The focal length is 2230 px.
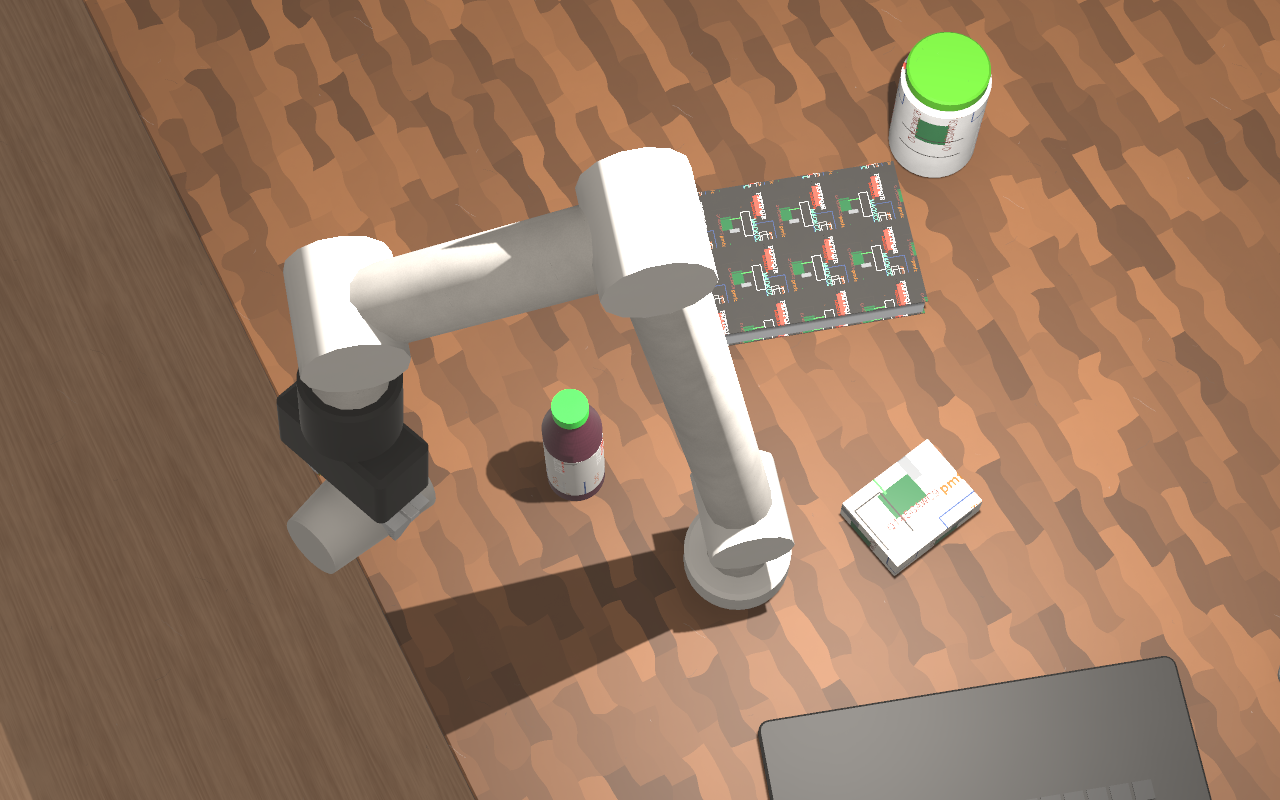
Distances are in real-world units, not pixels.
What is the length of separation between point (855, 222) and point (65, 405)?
137.7 centimetres

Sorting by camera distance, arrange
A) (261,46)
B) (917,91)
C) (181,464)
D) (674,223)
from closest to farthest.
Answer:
(674,223), (917,91), (261,46), (181,464)

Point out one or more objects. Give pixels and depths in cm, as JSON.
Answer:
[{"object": "book", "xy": [812, 253], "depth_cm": 198.1}, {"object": "jar", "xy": [940, 104], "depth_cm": 191.7}]

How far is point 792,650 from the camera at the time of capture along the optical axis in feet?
6.138

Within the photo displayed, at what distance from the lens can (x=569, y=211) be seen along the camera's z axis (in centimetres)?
129.4

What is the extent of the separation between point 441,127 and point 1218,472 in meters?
0.766

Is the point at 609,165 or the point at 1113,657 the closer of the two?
the point at 609,165

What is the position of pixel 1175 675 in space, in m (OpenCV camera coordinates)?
(0.445, 0.229, 1.849)

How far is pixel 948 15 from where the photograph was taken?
210.3cm

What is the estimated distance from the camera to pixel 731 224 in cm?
199.2

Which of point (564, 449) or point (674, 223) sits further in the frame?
point (564, 449)

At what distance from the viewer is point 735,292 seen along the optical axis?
1.967m

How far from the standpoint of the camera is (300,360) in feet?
4.477

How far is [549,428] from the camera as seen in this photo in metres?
1.813

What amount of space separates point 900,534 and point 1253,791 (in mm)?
355

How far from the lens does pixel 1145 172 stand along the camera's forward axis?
203.9 centimetres

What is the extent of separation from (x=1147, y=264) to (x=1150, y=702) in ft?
1.339

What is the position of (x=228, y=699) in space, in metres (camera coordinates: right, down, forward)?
(-0.520, 0.379, 2.815)
